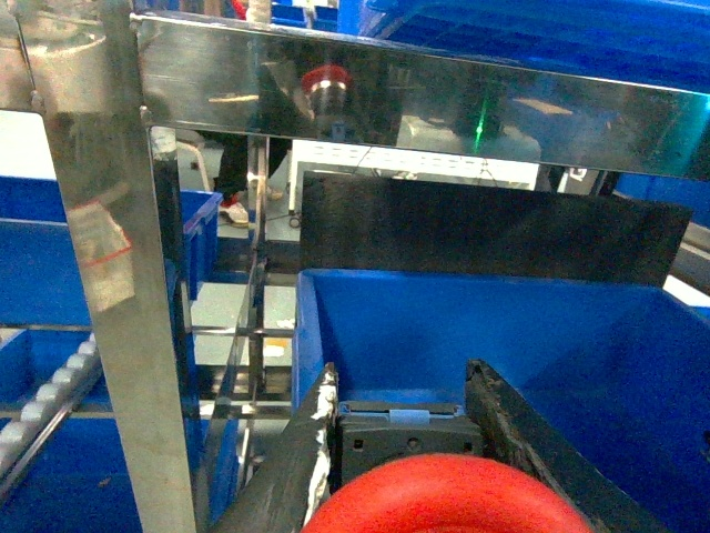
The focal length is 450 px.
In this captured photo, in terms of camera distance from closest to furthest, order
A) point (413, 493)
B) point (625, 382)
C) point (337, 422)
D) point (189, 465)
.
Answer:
point (413, 493), point (337, 422), point (189, 465), point (625, 382)

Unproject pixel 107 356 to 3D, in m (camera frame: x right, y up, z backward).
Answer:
(-0.128, -0.039, -0.219)

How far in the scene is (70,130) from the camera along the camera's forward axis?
0.529ft

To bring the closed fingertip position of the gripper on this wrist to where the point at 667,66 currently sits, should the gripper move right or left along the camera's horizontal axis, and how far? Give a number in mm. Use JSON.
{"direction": "right", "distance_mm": 135}

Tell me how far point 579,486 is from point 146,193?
177 millimetres

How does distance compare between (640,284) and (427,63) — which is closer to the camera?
(427,63)

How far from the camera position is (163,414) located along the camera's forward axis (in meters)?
0.246

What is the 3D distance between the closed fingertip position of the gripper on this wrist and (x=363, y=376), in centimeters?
46.9

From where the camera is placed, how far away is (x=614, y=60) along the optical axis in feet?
0.708

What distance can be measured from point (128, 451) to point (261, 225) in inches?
30.80

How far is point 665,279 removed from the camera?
585mm

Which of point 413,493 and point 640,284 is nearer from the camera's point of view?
point 413,493

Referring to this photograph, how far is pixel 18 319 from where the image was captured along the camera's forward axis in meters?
0.654

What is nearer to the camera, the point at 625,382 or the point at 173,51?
the point at 173,51

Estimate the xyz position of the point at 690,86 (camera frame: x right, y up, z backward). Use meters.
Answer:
(0.170, 0.101, -0.237)

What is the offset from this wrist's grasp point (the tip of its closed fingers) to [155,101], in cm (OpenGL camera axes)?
(-8.5, 8.6, -6.0)

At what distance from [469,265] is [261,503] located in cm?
49.1

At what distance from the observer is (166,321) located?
0.214 meters

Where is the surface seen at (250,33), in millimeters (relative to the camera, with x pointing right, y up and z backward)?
(-41, 84, -154)

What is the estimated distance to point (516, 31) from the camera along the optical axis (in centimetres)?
19.5

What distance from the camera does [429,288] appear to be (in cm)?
51.6

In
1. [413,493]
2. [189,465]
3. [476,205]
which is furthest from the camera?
[476,205]

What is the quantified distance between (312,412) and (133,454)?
0.777ft

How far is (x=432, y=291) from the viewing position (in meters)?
0.518

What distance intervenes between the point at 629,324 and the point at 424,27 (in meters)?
0.528

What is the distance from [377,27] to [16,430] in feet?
1.766

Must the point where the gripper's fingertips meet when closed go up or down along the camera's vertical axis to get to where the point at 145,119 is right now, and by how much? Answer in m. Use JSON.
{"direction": "up", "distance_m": 0.080}
